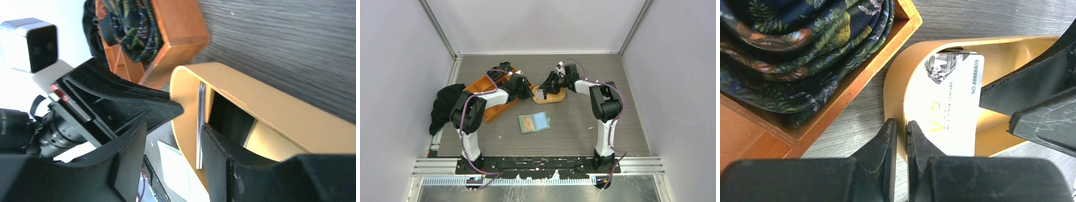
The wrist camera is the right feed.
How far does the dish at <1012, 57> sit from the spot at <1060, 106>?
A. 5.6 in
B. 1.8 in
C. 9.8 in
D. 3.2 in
A
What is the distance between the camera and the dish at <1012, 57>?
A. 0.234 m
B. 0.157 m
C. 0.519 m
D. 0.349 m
A
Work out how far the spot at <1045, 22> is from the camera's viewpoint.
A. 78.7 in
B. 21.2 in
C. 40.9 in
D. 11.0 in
D
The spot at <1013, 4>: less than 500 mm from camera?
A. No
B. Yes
B
